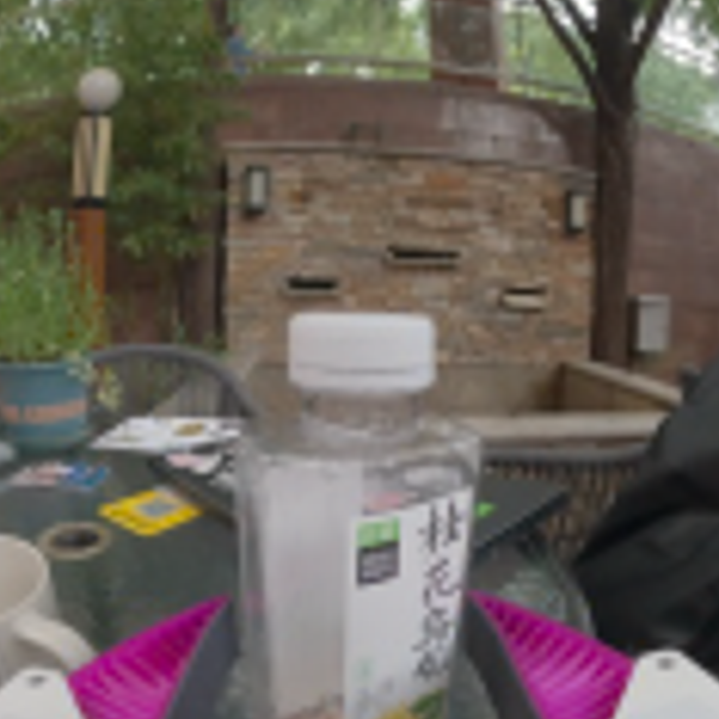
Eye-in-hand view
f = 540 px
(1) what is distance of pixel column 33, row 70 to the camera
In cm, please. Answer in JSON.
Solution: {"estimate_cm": 259.3}
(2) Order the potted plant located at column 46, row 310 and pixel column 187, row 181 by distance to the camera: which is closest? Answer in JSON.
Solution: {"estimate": "potted plant located at column 46, row 310"}
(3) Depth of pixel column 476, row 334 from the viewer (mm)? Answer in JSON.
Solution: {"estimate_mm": 3655}
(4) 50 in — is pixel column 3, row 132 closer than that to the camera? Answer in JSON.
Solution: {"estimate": false}
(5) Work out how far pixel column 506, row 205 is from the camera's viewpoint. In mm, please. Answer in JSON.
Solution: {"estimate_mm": 3547}
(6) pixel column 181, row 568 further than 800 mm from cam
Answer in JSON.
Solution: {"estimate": false}
